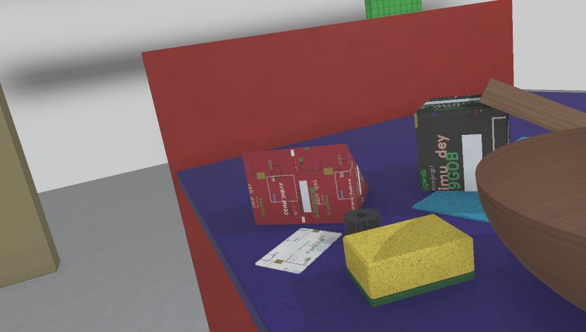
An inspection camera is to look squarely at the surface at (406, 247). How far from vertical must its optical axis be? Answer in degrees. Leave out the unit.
0

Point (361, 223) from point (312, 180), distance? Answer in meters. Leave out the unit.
0.082

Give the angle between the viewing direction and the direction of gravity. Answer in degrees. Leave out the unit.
75

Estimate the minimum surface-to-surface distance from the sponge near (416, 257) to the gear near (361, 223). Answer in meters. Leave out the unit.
0.047

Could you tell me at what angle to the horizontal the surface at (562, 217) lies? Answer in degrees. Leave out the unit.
43

